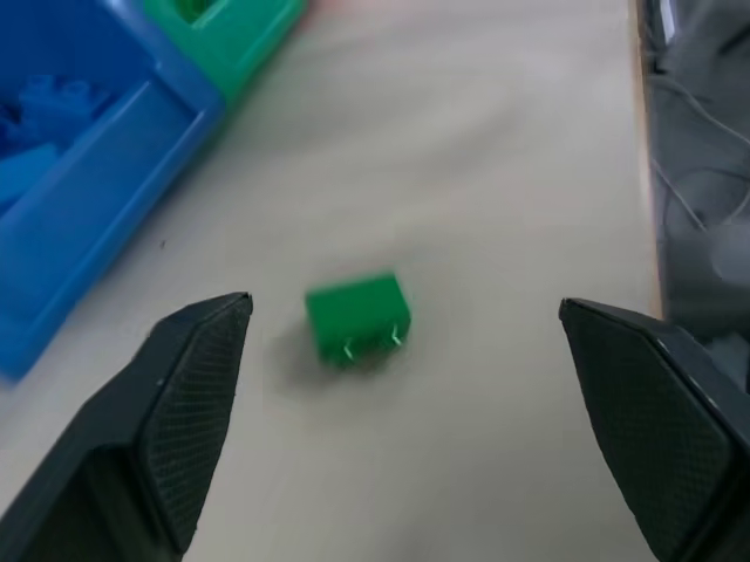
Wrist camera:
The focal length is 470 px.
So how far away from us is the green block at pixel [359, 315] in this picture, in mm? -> 146 mm
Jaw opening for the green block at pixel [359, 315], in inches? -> 1.2 in
